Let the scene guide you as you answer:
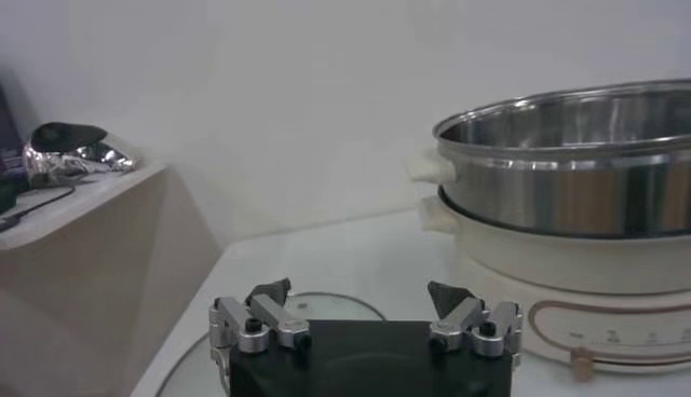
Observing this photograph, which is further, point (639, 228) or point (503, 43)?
point (503, 43)

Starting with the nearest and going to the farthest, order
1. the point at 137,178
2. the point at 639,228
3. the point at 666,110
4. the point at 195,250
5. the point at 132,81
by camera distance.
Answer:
the point at 639,228 < the point at 666,110 < the point at 137,178 < the point at 132,81 < the point at 195,250

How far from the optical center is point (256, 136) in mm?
691

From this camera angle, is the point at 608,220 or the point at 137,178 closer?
the point at 608,220

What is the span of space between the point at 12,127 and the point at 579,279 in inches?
35.75

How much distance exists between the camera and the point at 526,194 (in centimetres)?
27.7

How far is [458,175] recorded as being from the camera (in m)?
0.336

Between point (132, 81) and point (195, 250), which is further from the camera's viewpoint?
point (195, 250)

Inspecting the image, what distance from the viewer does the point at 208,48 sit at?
25.08 inches

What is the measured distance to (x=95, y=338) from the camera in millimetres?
851

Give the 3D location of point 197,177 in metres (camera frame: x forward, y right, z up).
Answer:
(0.717, -0.304, 0.045)

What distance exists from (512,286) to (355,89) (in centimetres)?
46.2

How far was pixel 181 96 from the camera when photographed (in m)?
0.664

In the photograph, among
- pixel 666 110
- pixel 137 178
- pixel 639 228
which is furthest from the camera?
pixel 137 178

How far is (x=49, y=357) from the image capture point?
875 millimetres

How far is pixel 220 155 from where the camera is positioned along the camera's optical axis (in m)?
0.702

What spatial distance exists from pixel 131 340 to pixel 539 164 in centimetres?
96.7

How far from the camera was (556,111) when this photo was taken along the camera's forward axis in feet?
1.519

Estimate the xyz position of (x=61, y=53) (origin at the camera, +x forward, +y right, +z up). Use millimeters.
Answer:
(639, -520, 266)

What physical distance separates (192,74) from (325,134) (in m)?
0.267

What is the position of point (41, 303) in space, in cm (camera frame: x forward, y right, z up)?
(81.1, -70.6, -24.0)

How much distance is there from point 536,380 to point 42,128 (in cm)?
81.5

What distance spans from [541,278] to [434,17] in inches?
19.87
